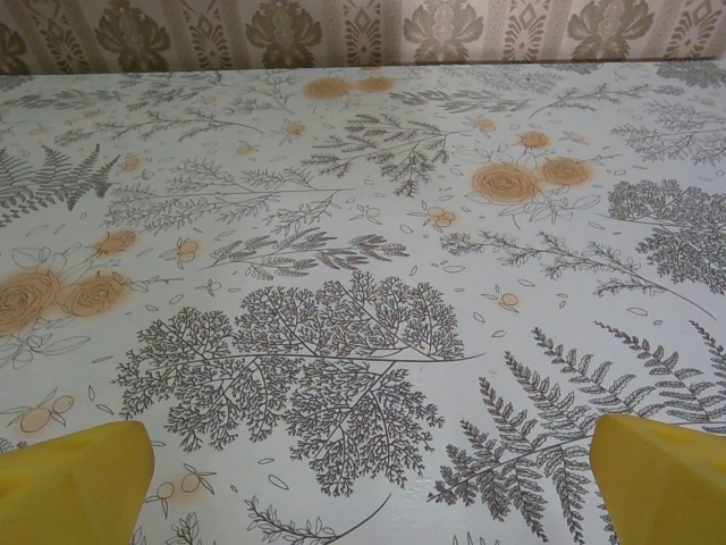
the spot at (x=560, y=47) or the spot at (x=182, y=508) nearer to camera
The spot at (x=182, y=508) is nearer the lens.
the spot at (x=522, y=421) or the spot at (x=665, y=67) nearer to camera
The spot at (x=522, y=421) is nearer the lens.
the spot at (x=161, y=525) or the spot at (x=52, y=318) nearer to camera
The spot at (x=161, y=525) is nearer the lens.
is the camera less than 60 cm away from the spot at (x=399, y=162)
yes
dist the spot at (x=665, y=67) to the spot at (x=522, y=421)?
The distance is about 36.3 cm.
